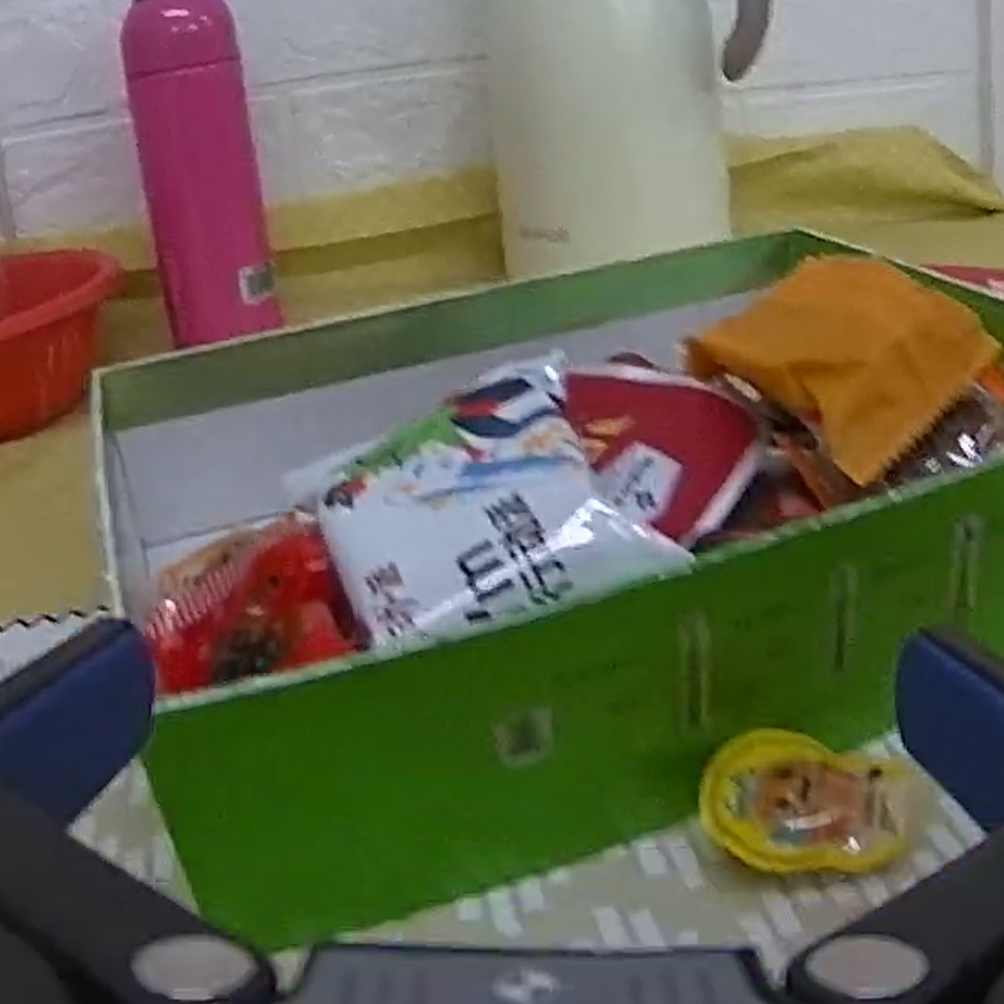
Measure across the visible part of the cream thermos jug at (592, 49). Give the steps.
Real size: about 14.9 cm
Edges: (485, 49), (761, 49)
Apparent size = 761 - 485 = 276 px
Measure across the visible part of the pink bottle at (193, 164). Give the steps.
Real size: about 6.3 cm
Edges: (140, 173), (257, 154)
Apparent size = sqrt((257 - 140)^2 + (173 - 154)^2) = 119 px
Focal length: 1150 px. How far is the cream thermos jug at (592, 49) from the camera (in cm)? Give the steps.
Depth = focal length * real size / apparent size = 1150 * 14.9 / 276 = 62.1 cm
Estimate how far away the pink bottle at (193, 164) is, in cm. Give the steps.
Depth = focal length * real size / apparent size = 1150 * 6.3 / 119 = 60.9 cm
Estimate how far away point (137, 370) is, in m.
0.374
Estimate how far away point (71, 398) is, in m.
0.539
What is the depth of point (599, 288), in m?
0.432
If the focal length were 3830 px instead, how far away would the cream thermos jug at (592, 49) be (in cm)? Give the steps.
Depth = focal length * real size / apparent size = 3830 * 14.9 / 276 = 206.8 cm
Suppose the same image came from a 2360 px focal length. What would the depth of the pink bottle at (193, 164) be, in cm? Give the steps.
Depth = focal length * real size / apparent size = 2360 * 6.3 / 119 = 124.9 cm
